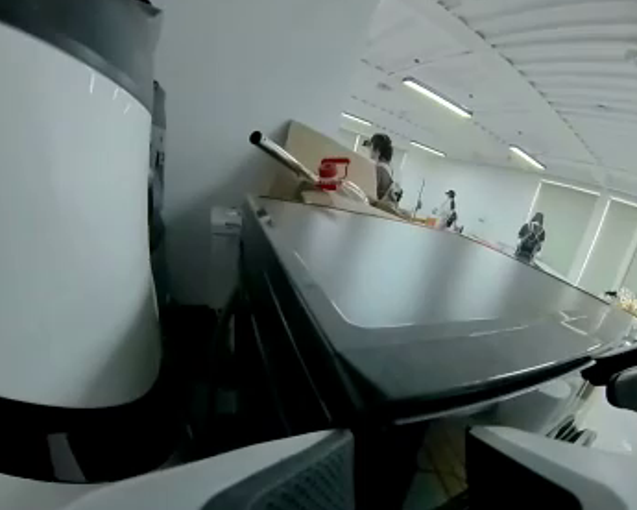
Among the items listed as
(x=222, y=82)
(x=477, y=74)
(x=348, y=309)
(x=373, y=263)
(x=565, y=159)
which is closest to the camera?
(x=348, y=309)

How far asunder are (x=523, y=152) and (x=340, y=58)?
4.569 meters

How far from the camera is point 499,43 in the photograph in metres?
2.035

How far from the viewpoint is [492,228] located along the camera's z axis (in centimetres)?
483.1

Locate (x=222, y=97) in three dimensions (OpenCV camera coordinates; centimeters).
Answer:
(-47.5, -73.1, 128.6)

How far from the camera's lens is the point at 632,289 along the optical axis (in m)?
3.052

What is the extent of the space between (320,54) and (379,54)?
105.30 inches

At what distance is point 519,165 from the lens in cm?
437.9

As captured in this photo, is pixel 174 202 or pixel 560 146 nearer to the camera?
pixel 174 202

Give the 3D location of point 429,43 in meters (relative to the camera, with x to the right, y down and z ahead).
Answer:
(1.037, -2.395, 2.595)

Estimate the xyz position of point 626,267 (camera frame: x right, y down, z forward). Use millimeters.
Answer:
(5659, 11, 3172)

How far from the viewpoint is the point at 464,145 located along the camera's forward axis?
4940mm

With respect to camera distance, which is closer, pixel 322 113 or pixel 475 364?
pixel 475 364

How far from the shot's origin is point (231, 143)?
138.9cm

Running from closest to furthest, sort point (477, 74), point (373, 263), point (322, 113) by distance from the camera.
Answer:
point (373, 263)
point (322, 113)
point (477, 74)

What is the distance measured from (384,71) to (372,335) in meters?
4.712

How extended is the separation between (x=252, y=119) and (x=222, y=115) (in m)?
0.142

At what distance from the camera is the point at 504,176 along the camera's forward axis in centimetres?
466.5

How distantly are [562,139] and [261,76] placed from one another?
14.891 ft

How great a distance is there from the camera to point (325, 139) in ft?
4.894

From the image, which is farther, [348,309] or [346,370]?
[348,309]

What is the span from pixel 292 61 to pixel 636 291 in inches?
250.02

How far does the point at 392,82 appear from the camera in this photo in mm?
3609
